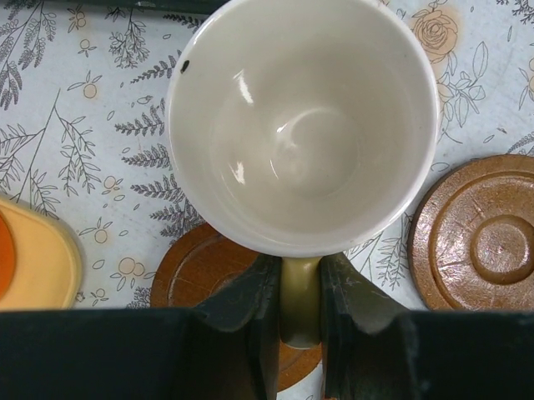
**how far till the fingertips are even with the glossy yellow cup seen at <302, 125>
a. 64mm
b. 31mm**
b.

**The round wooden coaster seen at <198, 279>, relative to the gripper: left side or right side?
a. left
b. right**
a.

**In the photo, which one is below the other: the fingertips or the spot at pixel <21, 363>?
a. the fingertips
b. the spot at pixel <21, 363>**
b.

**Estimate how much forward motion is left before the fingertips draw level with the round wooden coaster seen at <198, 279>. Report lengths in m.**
0.019m

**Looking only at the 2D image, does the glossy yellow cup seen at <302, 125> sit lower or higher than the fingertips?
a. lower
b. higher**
b.

